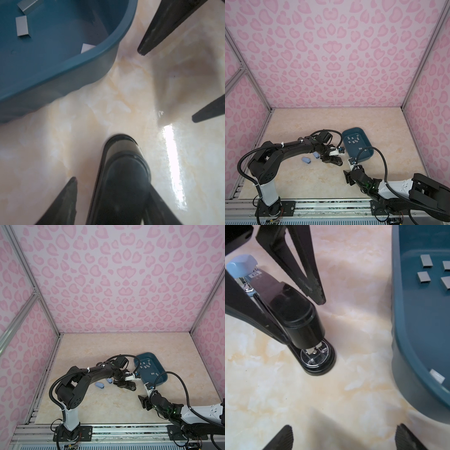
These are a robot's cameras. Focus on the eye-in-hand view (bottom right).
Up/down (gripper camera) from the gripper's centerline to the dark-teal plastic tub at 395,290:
Up.
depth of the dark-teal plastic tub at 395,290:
9 centimeters.
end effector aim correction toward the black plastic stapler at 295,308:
Left 3 centimeters, up 7 centimeters.
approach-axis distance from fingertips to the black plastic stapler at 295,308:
4 centimeters.
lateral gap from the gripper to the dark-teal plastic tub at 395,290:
Right 4 centimeters.
